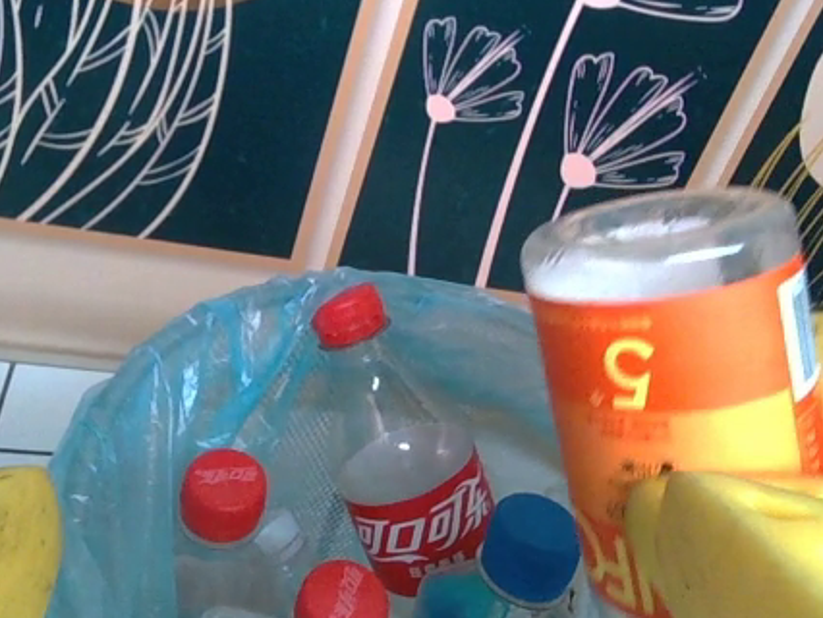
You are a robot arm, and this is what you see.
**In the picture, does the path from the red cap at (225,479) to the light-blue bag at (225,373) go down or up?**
up

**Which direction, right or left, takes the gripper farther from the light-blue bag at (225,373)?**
right

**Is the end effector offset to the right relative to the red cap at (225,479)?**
yes

